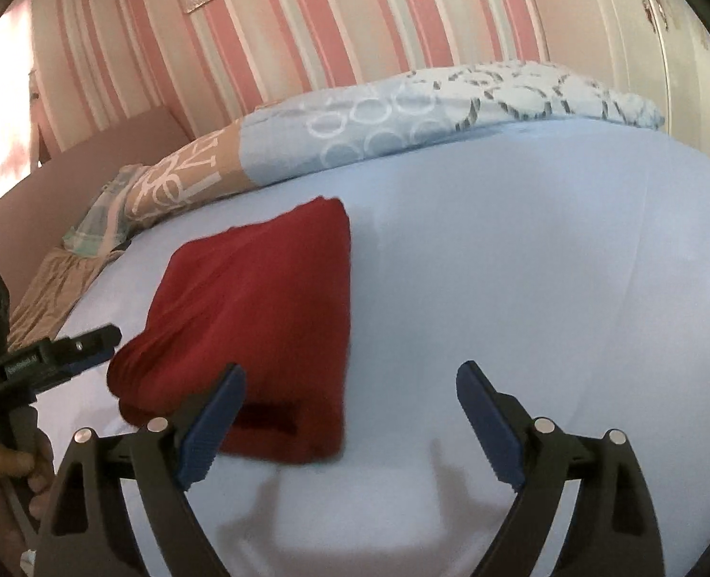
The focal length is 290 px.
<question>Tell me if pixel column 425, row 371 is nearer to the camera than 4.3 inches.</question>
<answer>no</answer>
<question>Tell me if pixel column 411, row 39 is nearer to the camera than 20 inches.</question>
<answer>no</answer>
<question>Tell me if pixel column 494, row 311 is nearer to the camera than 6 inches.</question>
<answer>no</answer>
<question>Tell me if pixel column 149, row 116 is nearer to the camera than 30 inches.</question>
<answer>no</answer>
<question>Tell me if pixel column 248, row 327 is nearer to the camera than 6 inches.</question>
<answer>no</answer>
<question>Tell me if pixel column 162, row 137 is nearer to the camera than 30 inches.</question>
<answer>no</answer>
